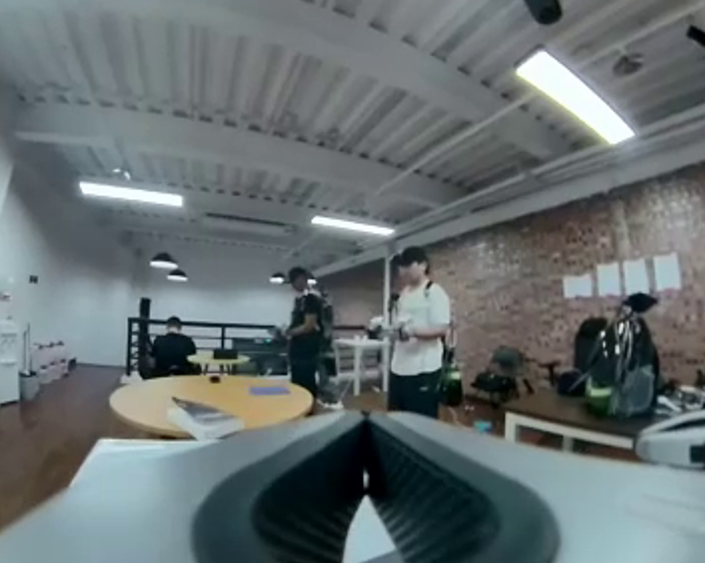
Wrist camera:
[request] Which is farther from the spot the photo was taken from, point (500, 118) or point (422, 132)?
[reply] The more distant is point (422, 132).
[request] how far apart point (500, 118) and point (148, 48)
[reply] Roughly 8.5 feet.
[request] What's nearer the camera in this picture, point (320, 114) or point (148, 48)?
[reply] Point (148, 48) is closer.
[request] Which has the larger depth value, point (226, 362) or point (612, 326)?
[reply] Point (226, 362), I'd say.
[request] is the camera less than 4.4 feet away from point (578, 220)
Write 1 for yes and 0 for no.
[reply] 0
